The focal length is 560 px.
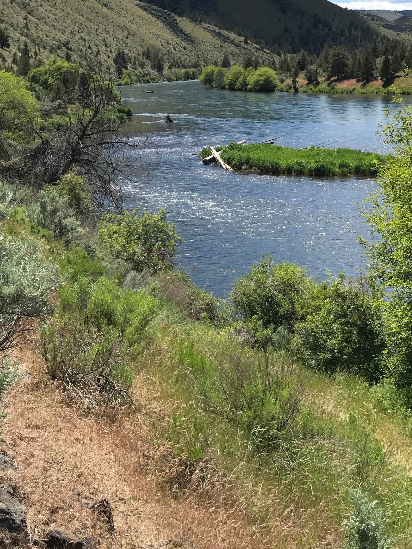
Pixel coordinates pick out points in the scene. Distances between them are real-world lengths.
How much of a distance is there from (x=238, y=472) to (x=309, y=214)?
76.9 feet

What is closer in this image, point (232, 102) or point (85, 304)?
point (85, 304)

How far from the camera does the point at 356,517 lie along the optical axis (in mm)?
4768

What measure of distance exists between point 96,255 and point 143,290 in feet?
12.0

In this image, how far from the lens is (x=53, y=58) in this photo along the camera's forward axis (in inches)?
2546

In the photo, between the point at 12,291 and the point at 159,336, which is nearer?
the point at 12,291

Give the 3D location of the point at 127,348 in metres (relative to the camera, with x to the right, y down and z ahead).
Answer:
(-0.96, 0.90, 7.21)

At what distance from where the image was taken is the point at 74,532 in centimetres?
434

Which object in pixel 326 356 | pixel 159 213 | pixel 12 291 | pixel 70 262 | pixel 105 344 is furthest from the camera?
pixel 159 213

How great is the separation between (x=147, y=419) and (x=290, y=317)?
9.32 metres

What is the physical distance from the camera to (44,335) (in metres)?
6.55

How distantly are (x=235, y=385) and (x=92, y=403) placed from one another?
1698 mm

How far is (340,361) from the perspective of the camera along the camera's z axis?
1302 centimetres

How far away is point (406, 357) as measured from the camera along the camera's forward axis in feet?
37.8

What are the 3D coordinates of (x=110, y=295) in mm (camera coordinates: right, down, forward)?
(-1238, 257, 7592)

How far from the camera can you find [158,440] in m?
5.87

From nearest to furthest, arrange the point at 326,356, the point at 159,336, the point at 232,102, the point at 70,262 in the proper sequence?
the point at 159,336 → the point at 70,262 → the point at 326,356 → the point at 232,102

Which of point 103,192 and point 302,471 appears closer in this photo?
point 302,471

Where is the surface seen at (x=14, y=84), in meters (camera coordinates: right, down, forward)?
(-10.46, -10.48, 30.65)

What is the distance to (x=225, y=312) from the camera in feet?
49.4

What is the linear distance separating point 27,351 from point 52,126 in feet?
102

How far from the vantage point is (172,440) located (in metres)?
5.89

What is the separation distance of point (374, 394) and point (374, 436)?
8.11 ft
